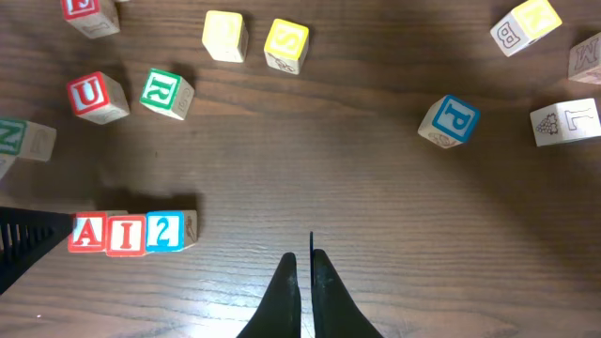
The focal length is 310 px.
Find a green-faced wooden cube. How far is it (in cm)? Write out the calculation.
Location: (167, 93)
Endpoints: (161, 113), (174, 74)
Size in pixels = sqrt((174 - 161)^2 + (113 - 74)^2) = 41 px
True size ≈ 3.2 cm
Distance from the camera = focal length * true size / size in pixels = 310 * 3.2 / 41 = 24.2 cm
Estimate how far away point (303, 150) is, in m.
0.266
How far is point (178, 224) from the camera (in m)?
0.232
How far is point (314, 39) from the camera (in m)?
0.277
